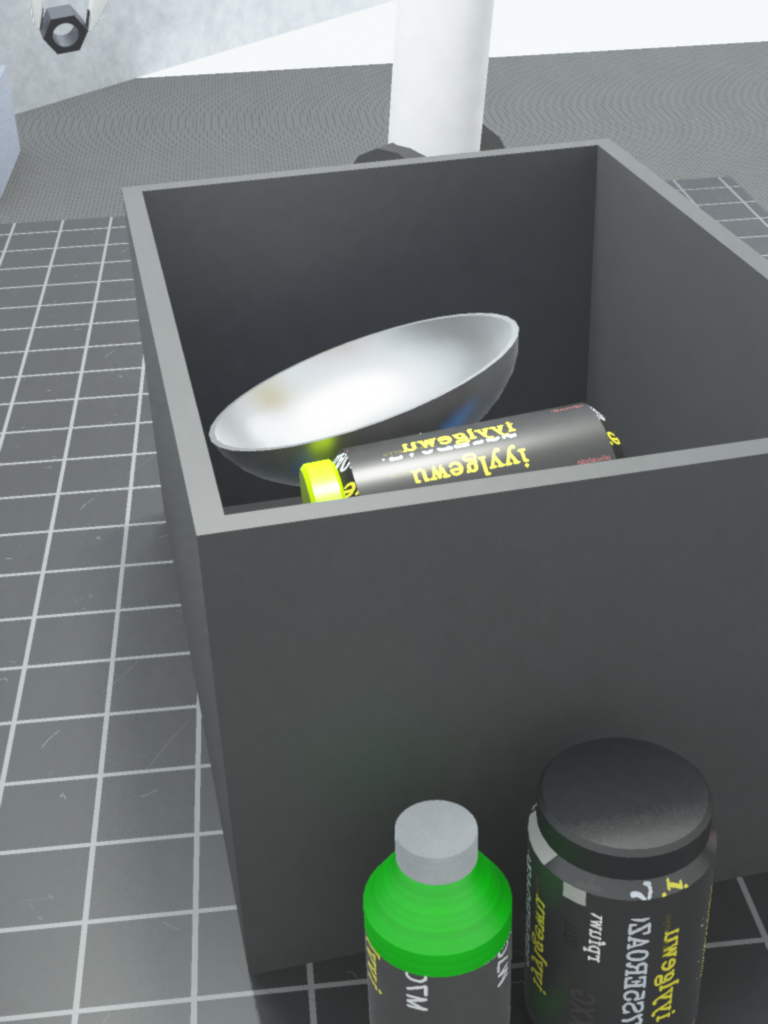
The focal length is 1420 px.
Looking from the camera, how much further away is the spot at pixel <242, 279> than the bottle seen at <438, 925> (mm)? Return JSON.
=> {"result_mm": 351}
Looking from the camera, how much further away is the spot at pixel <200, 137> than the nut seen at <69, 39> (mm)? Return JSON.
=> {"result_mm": 2895}
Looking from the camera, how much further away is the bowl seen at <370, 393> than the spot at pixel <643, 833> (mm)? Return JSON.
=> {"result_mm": 286}
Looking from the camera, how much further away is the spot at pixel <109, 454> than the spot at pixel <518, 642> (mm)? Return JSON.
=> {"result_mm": 465}
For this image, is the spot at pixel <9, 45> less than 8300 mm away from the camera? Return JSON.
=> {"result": true}
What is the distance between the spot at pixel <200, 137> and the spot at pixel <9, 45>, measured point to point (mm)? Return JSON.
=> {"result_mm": 749}
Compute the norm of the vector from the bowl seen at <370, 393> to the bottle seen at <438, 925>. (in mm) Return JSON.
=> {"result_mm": 355}
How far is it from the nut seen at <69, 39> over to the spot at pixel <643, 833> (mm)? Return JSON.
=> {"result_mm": 1126}
